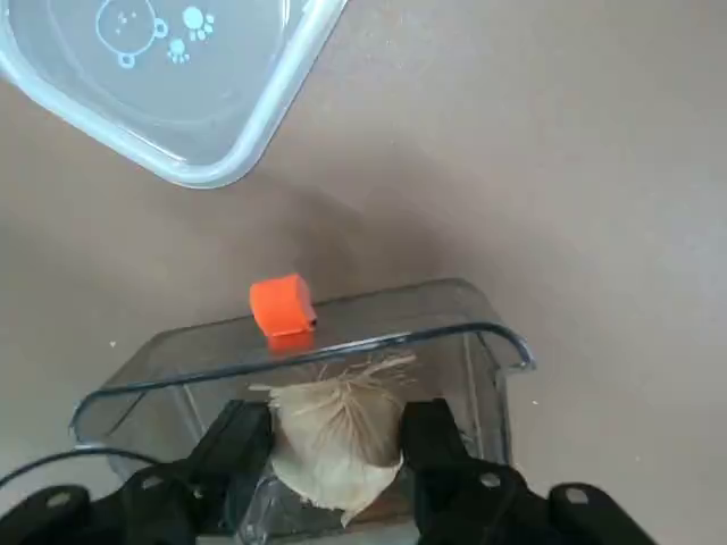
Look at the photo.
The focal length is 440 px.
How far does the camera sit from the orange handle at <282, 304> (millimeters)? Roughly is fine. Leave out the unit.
132
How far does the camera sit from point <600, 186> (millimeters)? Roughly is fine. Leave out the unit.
192
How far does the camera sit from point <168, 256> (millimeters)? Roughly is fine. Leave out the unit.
205
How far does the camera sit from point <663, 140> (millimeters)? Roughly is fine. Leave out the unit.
184
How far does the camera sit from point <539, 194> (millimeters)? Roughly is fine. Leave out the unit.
193
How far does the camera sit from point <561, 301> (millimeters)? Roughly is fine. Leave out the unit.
213
